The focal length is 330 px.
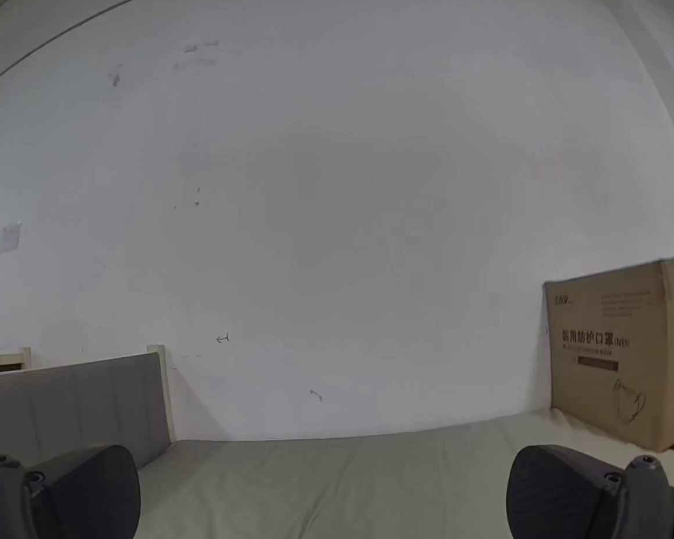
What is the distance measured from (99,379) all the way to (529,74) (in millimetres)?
2164

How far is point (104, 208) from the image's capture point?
4.184 ft

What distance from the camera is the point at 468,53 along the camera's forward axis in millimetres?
1341

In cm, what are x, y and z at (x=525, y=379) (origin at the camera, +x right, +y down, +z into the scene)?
(74.4, 41.6, 111.8)

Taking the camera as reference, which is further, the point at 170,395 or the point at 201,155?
the point at 201,155

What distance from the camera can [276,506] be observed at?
0.622 metres

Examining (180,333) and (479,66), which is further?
(479,66)

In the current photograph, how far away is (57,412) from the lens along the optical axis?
0.555 m

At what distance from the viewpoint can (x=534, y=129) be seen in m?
1.269

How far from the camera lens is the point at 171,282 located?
1.214 m

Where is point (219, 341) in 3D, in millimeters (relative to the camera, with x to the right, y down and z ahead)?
(-442, 269, 1174)

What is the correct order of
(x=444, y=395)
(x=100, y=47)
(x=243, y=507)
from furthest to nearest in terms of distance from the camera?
(x=100, y=47)
(x=444, y=395)
(x=243, y=507)

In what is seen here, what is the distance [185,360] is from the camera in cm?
116.5

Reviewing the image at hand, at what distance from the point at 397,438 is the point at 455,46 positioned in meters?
1.758

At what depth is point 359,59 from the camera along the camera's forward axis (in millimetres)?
1348

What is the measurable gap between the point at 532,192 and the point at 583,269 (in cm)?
39.6

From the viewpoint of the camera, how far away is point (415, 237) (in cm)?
121.8

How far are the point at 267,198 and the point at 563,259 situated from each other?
1228 millimetres

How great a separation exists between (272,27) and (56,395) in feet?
5.884

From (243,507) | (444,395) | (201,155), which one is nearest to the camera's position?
(243,507)

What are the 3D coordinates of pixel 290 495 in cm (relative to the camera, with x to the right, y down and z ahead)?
(-10.8, 55.0, 67.9)

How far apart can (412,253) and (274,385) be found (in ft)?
2.307

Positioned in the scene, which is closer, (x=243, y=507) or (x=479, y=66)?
(x=243, y=507)
